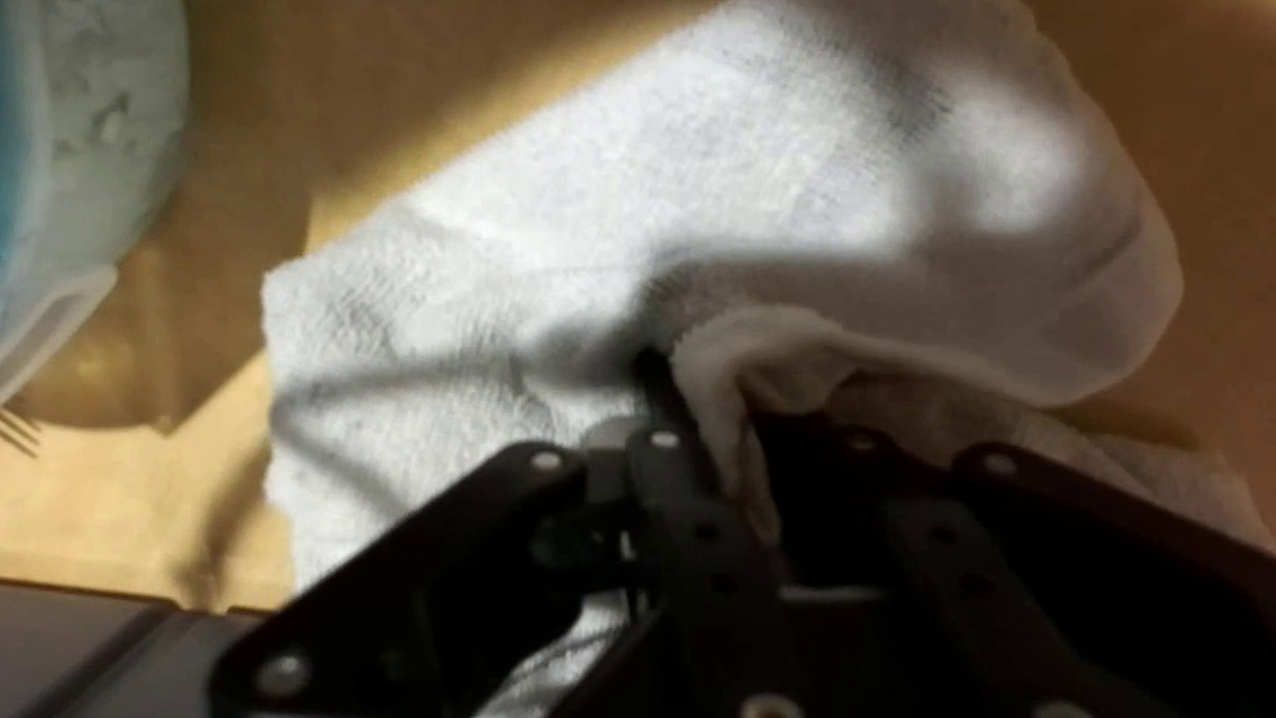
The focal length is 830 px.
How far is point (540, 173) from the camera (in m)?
0.17
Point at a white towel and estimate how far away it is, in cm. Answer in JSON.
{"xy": [735, 154], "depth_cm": 16.3}
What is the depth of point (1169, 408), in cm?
17.3
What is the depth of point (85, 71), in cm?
14.0
